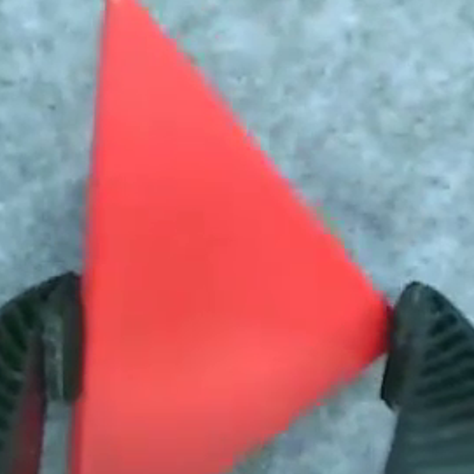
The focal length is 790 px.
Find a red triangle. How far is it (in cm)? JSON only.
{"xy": [231, 312], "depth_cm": 11.0}
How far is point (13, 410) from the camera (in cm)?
9.3
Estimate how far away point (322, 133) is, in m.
0.116
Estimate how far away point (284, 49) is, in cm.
11.2
